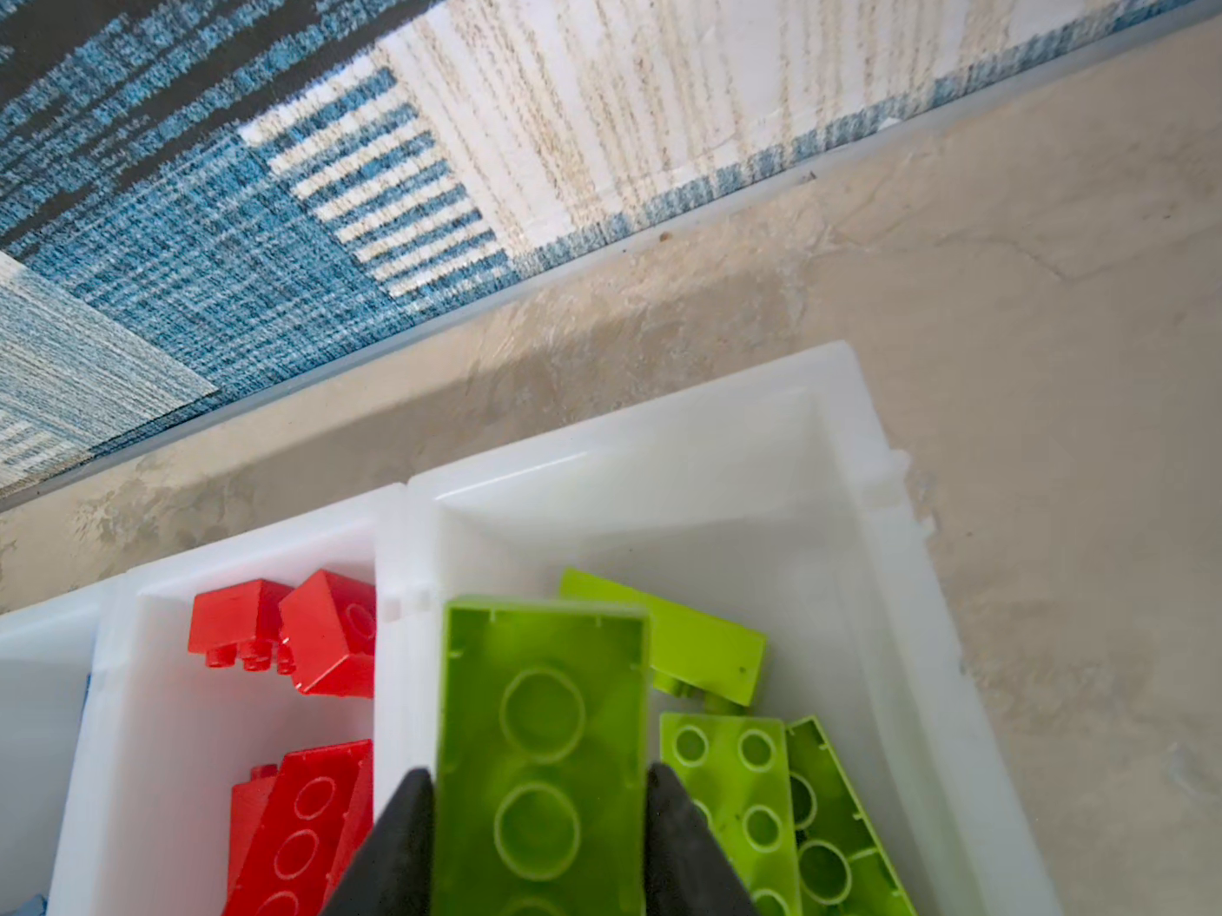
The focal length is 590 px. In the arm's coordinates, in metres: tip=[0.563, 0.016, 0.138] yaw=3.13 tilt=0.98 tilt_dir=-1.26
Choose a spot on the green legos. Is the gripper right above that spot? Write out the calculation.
Green legos: at (753, 801)
Where the gripper would land: (533, 810)
Error right in the picture ≈ 0.026 m
Error up in the picture ≈ -0.001 m
Picture right, in the arm's axes = (cos(yaw), sin(yaw)) = (cos(3.13), sin(3.13)) = (-1.000, 0.012)
Picture up, in the arm's axes = (-sin(yaw), cos(yaw)) = (-0.012, -1.000)
Move = error right · picture right + error up · picture up = 0.026 · (-1.000, 0.012) + (-0.001) · (-0.012, -1.000) = (-0.026, 0.001) m
Goal = tip + move = (0.563, 0.016) + (-0.026, 0.001) = (0.537, 0.017) m
Length of the move = √((-0.026)² + 0.001²) = 0.026 m
Lined up (within 0.02 m)? 0.026 ≥ 0.02, so no
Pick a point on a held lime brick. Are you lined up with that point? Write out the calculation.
Held lime brick: at (540, 728)
Where the gripper would land: (533, 810)
Error right in the picture ≈ 0.007 m
Error up in the picture ≈ 0.011 m
Picture right, in the arm's axes = (cos(yaw), sin(yaw)) = (cos(3.13), sin(3.13)) = (-1.000, 0.012)
Picture up, in the arm's axes = (-sin(yaw), cos(yaw)) = (-0.012, -1.000)
Move = error right · picture right + error up · picture up = 0.007 · (-1.000, 0.012) + 0.011 · (-0.012, -1.000) = (-0.007, -0.011) m
Goal = tip + move = (0.563, 0.016) + (-0.007, -0.011) = (0.556, 0.005) m
Length of the move = √((-0.007)² + (-0.011)²) = 0.013 m
Lined up (within 0.02 m)? 0.013 < 0.02, so yes
